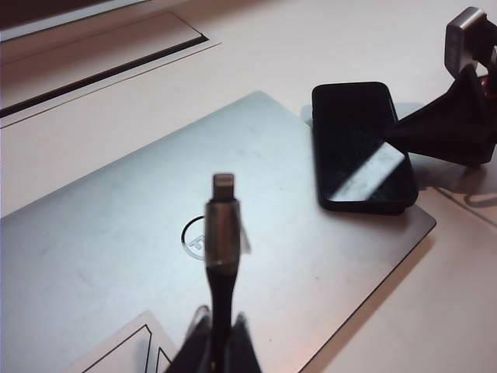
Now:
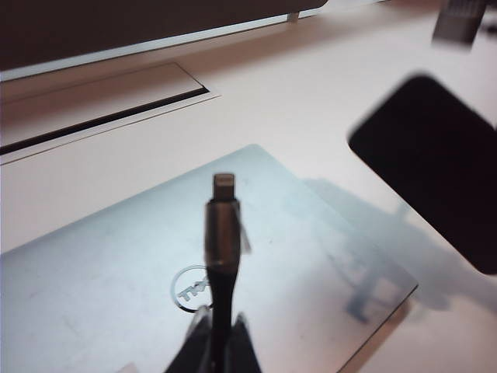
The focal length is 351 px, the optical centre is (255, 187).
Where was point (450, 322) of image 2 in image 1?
[470, 259]
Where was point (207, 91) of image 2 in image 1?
[207, 39]
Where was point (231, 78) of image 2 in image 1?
[230, 23]
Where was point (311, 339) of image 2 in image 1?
[326, 280]
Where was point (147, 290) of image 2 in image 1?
[158, 241]
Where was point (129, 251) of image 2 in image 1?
[137, 204]
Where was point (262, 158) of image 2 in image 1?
[268, 104]
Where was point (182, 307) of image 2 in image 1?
[194, 255]
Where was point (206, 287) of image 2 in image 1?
hidden
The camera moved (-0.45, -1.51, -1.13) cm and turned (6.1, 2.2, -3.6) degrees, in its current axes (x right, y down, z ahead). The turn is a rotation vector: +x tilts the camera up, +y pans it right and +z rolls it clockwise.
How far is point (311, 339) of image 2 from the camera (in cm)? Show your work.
Match in image 1: (326, 280)
Lens distortion: small
Corrected for the turn = (326, 280) rotated by (-6.1, -2.2, 3.6) degrees = (307, 325)
Disparity in y = 325 - 339 = -14 px
Pixels from centre = 325 - 187 = 138 px
Depth = (focal length · move down - pixels from centre · move ahead) / disparity = (351 · (-1.51) - 138 · (-1.13)) / (-14) = (-530.01 - (-155.94)) / (-14) = -374.07 / (-14) = 26.7 cm
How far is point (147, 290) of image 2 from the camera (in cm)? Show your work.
Match in image 1: (158, 241)
Lens distortion: small
Corrected for the turn = (158, 241) rotated by (-6.1, -2.2, 3.6) degrees = (137, 274)
Disparity in y = 274 - 290 = -16 px
Pixels from centre = 274 - 187 = 87 px
Depth = (focal length · move down - pixels from centre · move ahead) / disparity = (351 · (-1.51) - 87 · (-1.13)) / (-16) = (-530.01 - (-98.31)) / (-16) = -431.7 / (-16) = 27.0 cm
